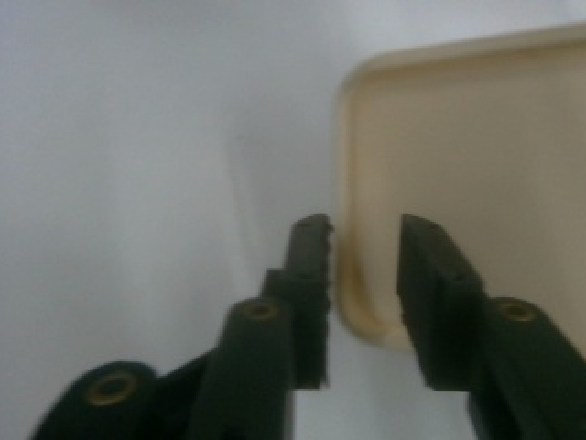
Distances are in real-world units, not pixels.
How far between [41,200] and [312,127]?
0.396ft

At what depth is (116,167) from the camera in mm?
176

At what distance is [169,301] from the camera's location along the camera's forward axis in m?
0.164

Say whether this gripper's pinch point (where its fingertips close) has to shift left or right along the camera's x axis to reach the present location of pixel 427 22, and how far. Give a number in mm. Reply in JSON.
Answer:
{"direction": "right", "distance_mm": 63}

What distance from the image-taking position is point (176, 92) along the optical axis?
19.2 centimetres

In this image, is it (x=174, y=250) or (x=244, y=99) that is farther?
(x=244, y=99)

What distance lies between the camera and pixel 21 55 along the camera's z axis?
184 millimetres

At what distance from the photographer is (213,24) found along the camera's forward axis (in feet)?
0.679

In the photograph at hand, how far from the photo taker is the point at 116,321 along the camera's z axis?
0.158m

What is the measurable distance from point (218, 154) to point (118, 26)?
81mm

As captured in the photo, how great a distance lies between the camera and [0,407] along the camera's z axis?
14.5 cm

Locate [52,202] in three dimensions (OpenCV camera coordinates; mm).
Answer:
(-96, -7, 168)

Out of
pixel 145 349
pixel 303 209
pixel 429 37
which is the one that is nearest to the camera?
pixel 145 349

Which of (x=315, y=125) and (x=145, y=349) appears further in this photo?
(x=315, y=125)

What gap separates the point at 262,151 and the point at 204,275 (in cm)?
6.4

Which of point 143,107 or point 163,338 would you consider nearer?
point 163,338

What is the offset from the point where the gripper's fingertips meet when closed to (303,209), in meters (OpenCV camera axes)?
(-0.014, -0.011, 0.074)

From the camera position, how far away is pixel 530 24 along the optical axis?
25.1cm

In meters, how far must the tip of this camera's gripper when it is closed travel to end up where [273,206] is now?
0.078

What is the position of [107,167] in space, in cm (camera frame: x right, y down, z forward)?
(-7.8, -2.2, 17.6)

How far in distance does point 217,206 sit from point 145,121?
51mm

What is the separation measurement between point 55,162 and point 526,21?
0.943ft

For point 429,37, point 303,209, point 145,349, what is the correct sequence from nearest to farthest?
point 145,349 → point 303,209 → point 429,37

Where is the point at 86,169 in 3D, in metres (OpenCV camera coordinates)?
(-0.086, -0.021, 0.174)

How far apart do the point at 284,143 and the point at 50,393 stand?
136 mm

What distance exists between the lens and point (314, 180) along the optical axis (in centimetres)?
19.0

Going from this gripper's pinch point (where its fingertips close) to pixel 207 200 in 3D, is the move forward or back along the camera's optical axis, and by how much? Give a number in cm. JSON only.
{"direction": "forward", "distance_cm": 6.8}
